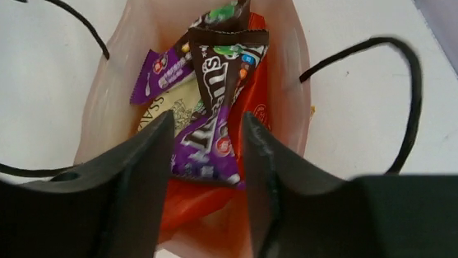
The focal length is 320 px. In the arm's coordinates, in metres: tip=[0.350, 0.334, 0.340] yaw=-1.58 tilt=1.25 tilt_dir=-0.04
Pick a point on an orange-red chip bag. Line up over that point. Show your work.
Orange-red chip bag: pixel (191, 201)
Where the gripper would land: (203, 141)
Error right in the image ≈ -0.007 m
Error up in the image ≈ -0.036 m
Image right, in the arm's axes = (cos(yaw), sin(yaw)) = (cos(-1.58), sin(-1.58)) = (-0.009, -1.000)
Image up, in the arm's axes = (-sin(yaw), cos(yaw)) = (1.000, -0.009)
Move = error right × image right + error up × image up = -0.007 × (-0.009, -1.000) + (-0.036) × (1.000, -0.009) = (-0.036, 0.007) m
Target = tip + move = (0.350, 0.334) + (-0.036, 0.007) = (0.314, 0.341) m
Length of the move = √((-0.036)² + 0.007²) = 0.037 m
Already lined up (within 0.02 m)? 0.037 ≥ 0.02, so no
